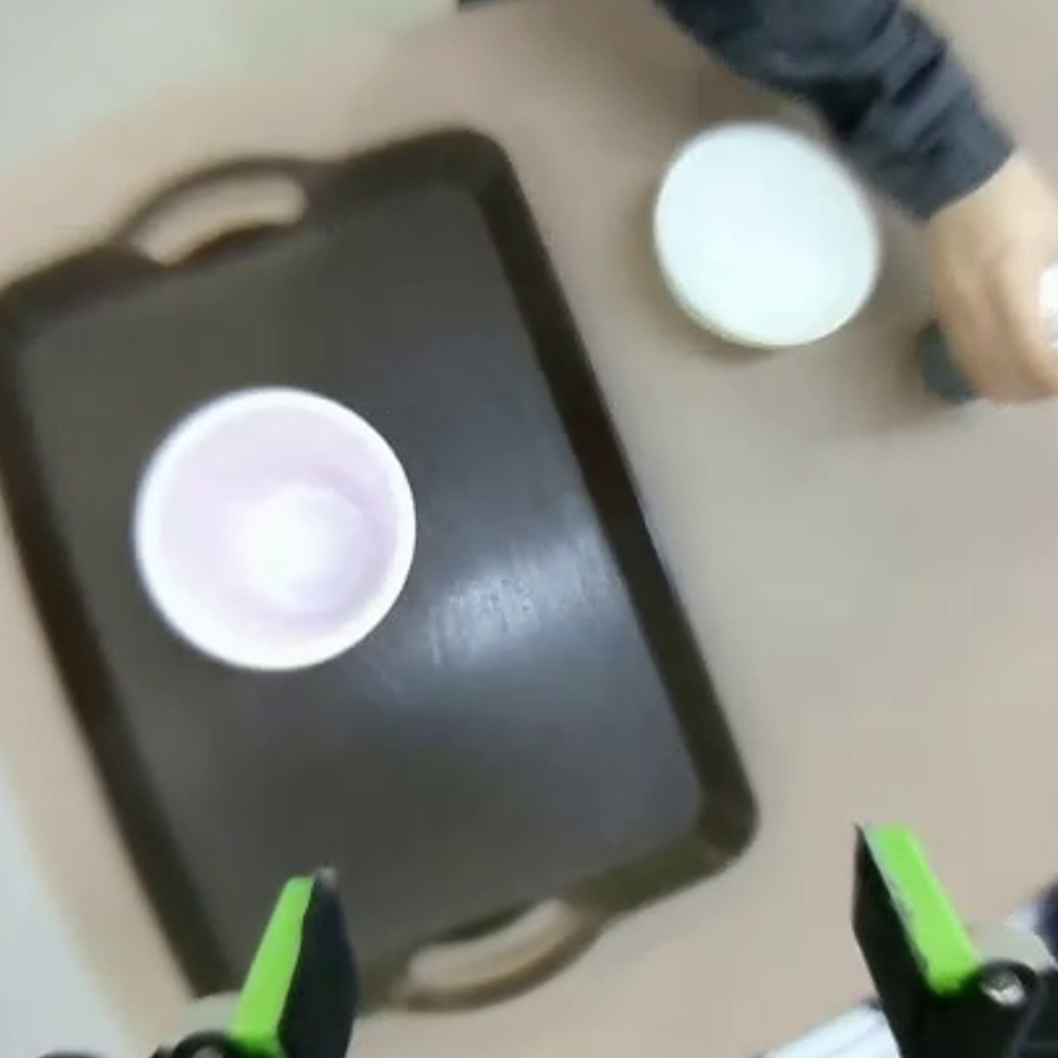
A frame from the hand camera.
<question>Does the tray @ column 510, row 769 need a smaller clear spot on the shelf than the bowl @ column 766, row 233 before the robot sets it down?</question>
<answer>No.</answer>
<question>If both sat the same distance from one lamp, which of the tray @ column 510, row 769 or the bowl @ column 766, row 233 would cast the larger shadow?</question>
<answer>The tray.</answer>
